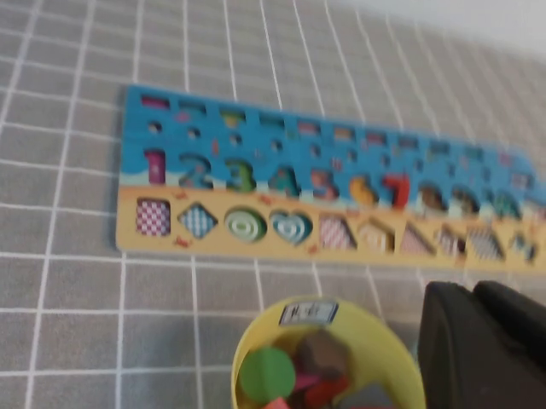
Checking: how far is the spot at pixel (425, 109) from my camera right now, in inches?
22.3 inches
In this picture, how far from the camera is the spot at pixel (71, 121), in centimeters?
37.2 centimeters
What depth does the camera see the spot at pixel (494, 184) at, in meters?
0.541 meters
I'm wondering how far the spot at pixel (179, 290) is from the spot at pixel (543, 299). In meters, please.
0.335 meters
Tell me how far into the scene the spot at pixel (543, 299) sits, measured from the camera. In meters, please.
0.467 meters
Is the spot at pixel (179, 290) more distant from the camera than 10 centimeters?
yes
